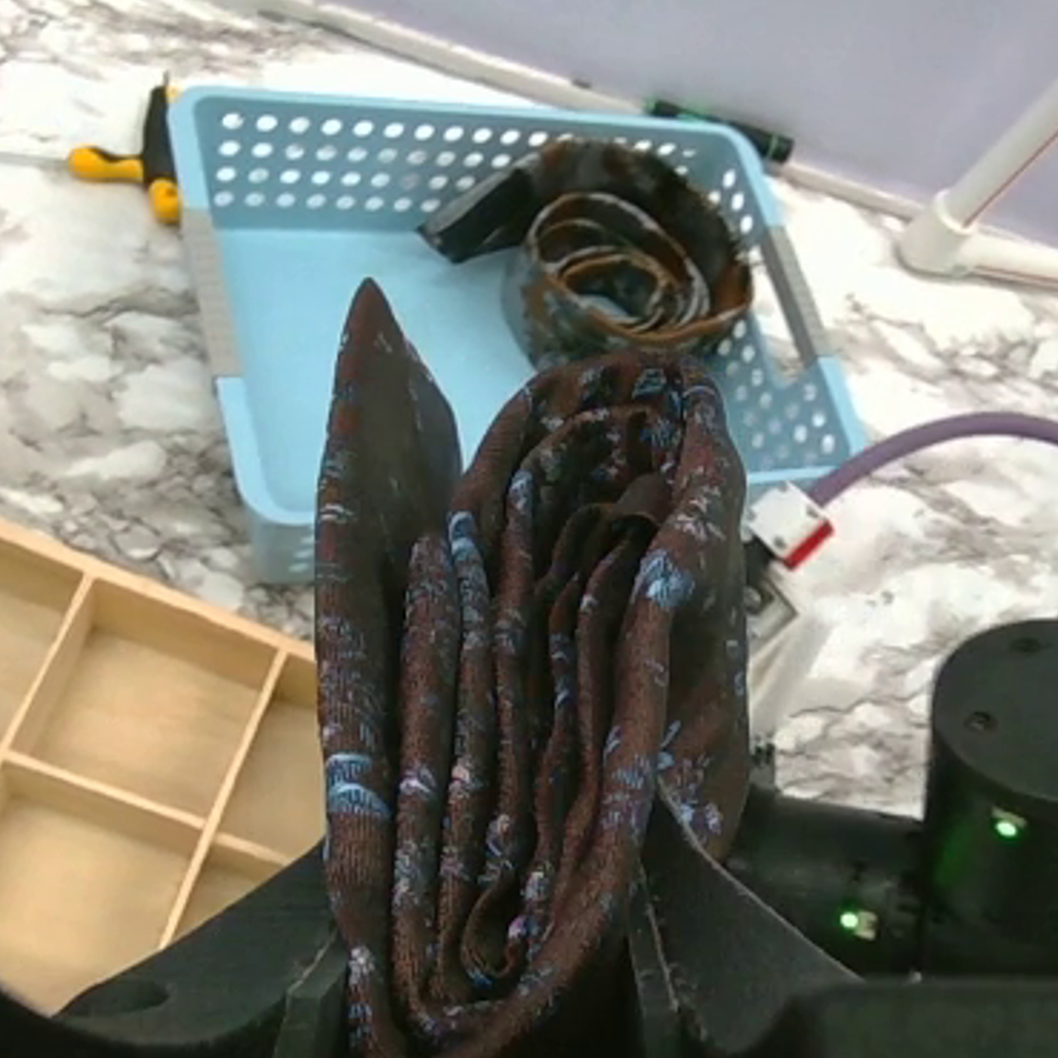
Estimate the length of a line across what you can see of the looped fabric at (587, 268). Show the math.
Actual size ≈ 11.9 cm
Opposite edges: (516, 330), (687, 182)
Apparent size = √((687 − 516)² + (330 − 182)²) = 226 px
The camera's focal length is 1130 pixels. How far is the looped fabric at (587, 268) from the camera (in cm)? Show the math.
Distance = focal length × actual size / apparent size = 1130 × 11.9 / 226 = 59.5 cm
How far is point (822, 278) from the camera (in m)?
0.698
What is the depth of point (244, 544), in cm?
49.9
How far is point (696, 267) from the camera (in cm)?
59.5
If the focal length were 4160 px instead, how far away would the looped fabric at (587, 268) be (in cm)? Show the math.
Distance = focal length × actual size / apparent size = 4160 × 11.9 / 226 = 219.0 cm
